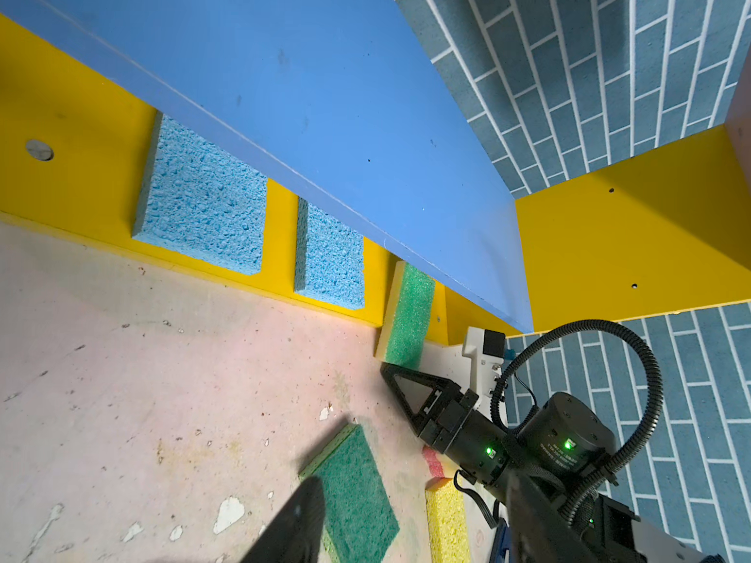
the light blue sponge @ (203,193) is the destination; in depth from the camera, the light green sponge @ (407,316) goes closer
The vertical direction in the image that takes the gripper away from the light blue sponge @ (203,193) is down.
The translation of the green-backed sponge @ (362,527) that puts it where the light blue sponge @ (203,193) is, in camera coordinates, is 3.8 inches left, 10.3 inches up and 2.9 inches back.
Carrying the light green sponge @ (407,316) to the light blue sponge @ (203,193) means a horizontal move to the left in the frame.
The light blue sponge @ (203,193) is the target; the vertical direction the light green sponge @ (407,316) needs to travel in the image is up.
